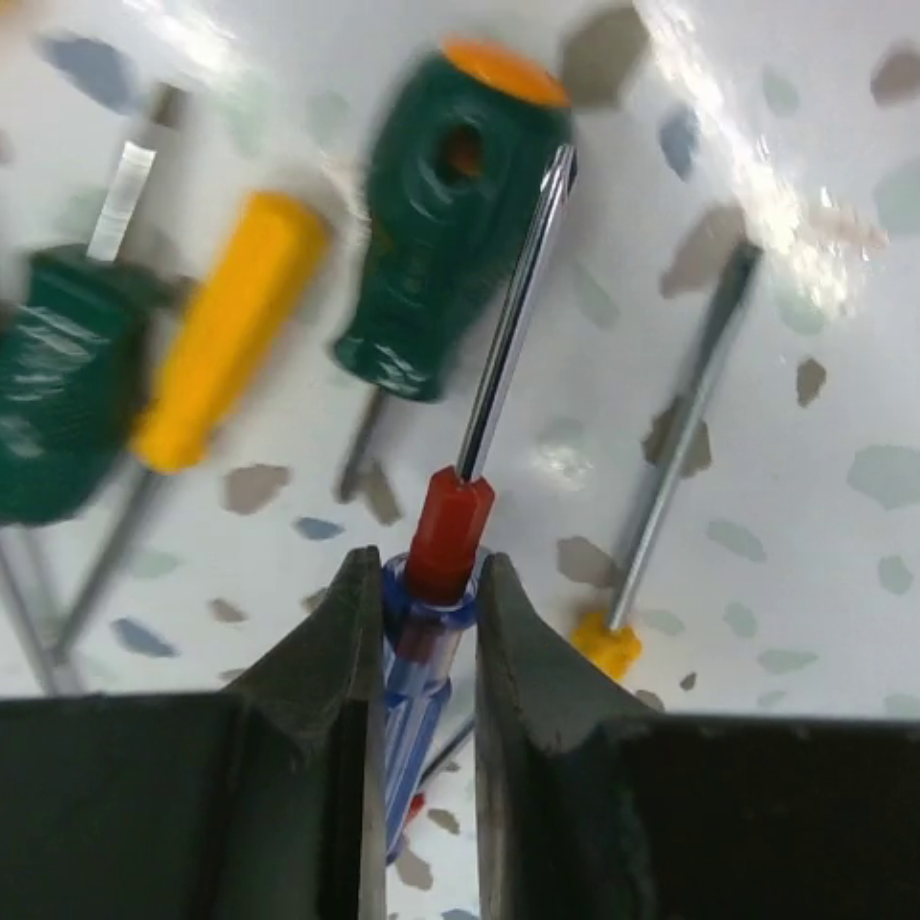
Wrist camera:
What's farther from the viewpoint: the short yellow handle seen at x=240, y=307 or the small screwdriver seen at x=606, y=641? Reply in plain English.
From the camera's viewpoint, the farther of the short yellow handle seen at x=240, y=307 and the small screwdriver seen at x=606, y=641 is the small screwdriver.
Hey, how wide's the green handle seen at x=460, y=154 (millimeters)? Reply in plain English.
The green handle seen at x=460, y=154 is approximately 27 millimeters in width.
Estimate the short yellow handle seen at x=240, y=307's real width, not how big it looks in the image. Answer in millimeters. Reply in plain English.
A gripper closing on the short yellow handle seen at x=240, y=307 needs an opening of about 17 millimeters.
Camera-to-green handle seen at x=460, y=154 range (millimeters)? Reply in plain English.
Relative to the camera, the green handle seen at x=460, y=154 sits at a depth of 115 millimeters.
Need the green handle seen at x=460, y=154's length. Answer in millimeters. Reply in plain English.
Tip to tip, the green handle seen at x=460, y=154 measures about 54 millimeters.
